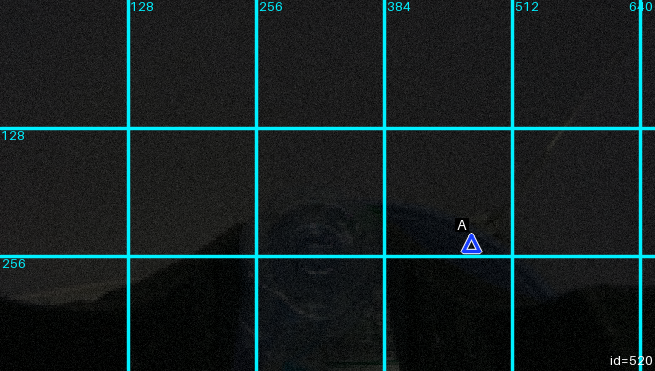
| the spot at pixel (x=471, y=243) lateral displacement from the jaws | 0.11 m to the right |
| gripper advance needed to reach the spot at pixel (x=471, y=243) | 0.04 m |
